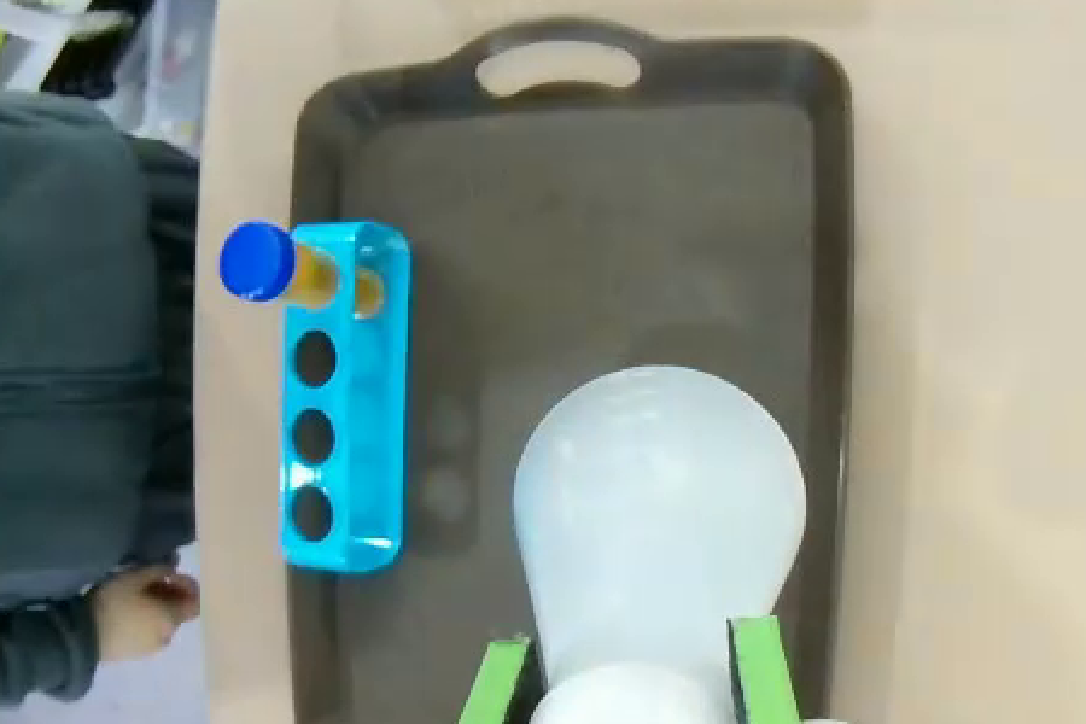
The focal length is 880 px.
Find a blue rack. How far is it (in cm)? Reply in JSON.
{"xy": [365, 433], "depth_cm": 42.6}
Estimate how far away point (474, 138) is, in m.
0.442
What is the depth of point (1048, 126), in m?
0.358
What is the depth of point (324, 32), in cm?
46.8
